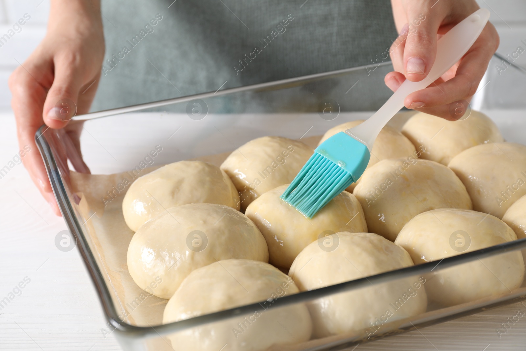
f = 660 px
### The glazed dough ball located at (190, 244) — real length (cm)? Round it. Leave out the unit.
7

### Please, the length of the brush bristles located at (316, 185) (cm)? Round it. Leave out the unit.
3

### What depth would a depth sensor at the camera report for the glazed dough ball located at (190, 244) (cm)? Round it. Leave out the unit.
33

